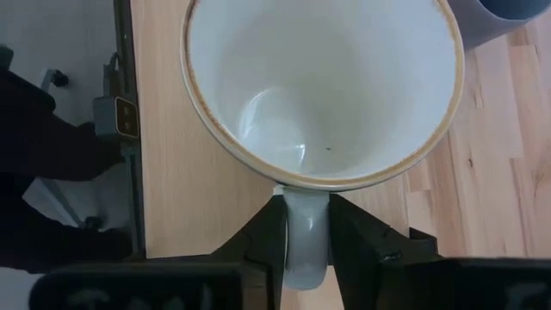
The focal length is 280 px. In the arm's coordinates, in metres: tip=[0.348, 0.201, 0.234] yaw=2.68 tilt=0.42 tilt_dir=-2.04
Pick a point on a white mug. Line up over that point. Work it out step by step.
White mug: at (324, 77)
Going straight down, the gripper lands at: (303, 203)
Offset right in the image: about 0.012 m
Offset up in the image: about 0.057 m
Image right, in the arm's axes = (cos(yaw), sin(yaw)) = (cos(2.68), sin(2.68)) = (-0.895, 0.445)
Image up, in the arm's axes = (-sin(yaw), cos(yaw)) = (-0.445, -0.895)
Move = offset right * image right + offset up * image up = 0.012 * (-0.895, 0.445) + 0.057 * (-0.445, -0.895) = (-0.036, -0.046) m
New position = tip + move = (0.348, 0.201) + (-0.036, -0.046) = (0.312, 0.155) m
Distance to move = sqrt((-0.036)^2 + (-0.046)^2) = 0.058 m
Lined up before the move (within 0.02 m)? 0.058 >= 0.02, so no
